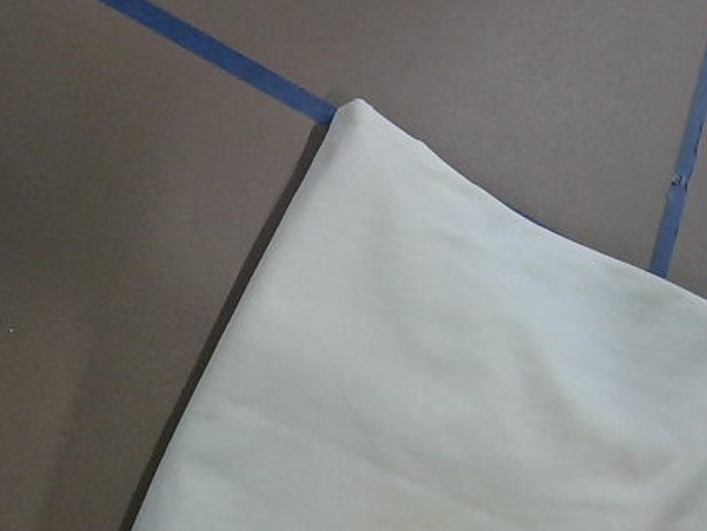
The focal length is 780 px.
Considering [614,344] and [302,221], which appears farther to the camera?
[614,344]

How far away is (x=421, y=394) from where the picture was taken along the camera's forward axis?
31.4 cm

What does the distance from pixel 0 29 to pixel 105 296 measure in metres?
0.11

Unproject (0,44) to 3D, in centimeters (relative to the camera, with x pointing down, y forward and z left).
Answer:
(-8.2, 27.8, 13.2)

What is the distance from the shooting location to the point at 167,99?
29.7cm

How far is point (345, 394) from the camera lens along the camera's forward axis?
11.93 inches

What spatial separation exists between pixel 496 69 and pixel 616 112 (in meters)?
0.07

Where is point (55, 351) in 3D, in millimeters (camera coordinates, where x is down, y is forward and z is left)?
(30, 269, 105)

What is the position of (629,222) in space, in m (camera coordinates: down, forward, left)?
(-0.020, 0.367, -0.127)

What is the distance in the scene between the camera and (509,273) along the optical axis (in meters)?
0.34

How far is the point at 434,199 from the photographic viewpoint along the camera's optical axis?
331 millimetres

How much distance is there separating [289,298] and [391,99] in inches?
3.89

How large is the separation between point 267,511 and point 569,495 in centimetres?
12.8

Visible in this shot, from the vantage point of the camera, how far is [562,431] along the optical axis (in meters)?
0.33

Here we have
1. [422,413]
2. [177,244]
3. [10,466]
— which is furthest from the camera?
[422,413]

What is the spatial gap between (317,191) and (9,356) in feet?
0.43

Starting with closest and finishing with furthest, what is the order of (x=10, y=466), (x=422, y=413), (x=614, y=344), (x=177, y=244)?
(x=10, y=466) < (x=177, y=244) < (x=422, y=413) < (x=614, y=344)

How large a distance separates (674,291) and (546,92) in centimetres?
10.8

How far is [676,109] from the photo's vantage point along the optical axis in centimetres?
38.9

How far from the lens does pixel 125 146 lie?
0.946 ft

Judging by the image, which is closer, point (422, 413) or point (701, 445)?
point (422, 413)

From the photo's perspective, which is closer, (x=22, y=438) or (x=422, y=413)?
(x=22, y=438)

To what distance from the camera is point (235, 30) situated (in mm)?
312
